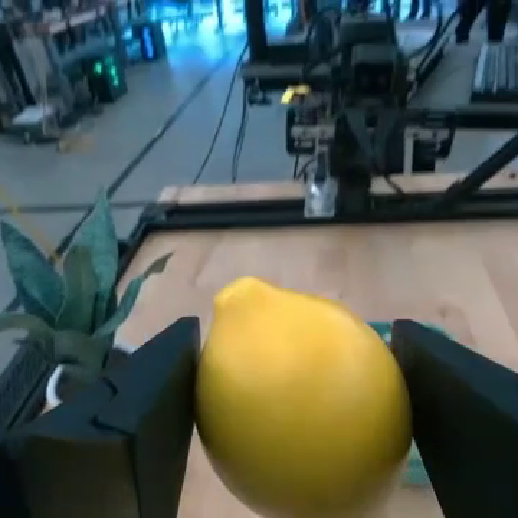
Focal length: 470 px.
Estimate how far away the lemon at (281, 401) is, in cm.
8.8
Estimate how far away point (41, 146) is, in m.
3.890
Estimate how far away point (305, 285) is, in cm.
65.9
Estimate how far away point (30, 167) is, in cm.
349.4
